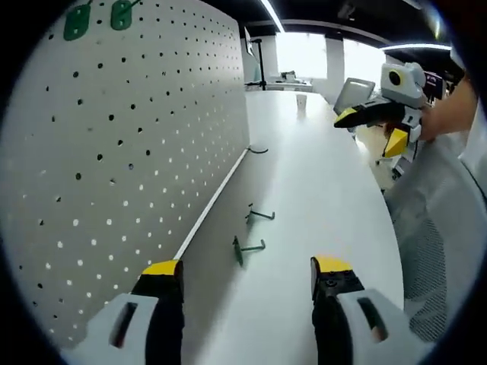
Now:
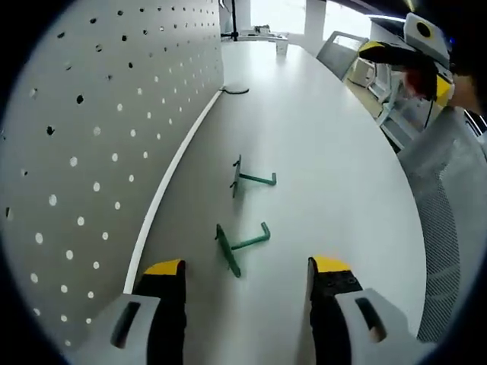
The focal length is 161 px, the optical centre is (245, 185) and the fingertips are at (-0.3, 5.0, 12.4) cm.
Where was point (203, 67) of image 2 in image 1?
[229, 124]
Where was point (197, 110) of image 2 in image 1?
[223, 172]
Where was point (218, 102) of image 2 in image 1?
[243, 162]
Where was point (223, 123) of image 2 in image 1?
[246, 177]
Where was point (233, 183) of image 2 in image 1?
[247, 216]
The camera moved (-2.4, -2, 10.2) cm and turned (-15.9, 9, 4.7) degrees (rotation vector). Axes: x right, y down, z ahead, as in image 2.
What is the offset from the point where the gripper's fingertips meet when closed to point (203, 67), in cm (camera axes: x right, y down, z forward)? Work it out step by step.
Same point in image 1: (229, 124)
Lens distortion: too large to triangulate
Estimated depth: about 19.1 cm
Right of the camera: about -6.4 cm
Down from the camera: about -18.1 cm
From the fingertips = (right, down, depth) - fingertips = (-6.4, -18.1, 19.1) - (-0.3, 5.0, 12.4) = (-6.1, -23.1, 6.7) cm
Between the fingers? no
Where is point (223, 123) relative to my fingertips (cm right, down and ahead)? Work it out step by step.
Same point in image 1: (246, 177)
Lens distortion: small
Corrected for the turn = (246, 177) rotated by (15.9, -9, -4.7) degrees = (217, 131)
Shift in y = 131 - 123 = 8 px, too small to triangulate
Estimated depth: about 22.5 cm
Right of the camera: about -3.3 cm
Down from the camera: about -9.2 cm
From the fingertips = (right, down, depth) - fingertips = (-3.3, -9.2, 22.5) - (-0.3, 5.0, 12.4) = (-3.0, -14.2, 10.1) cm
Between the fingers? no
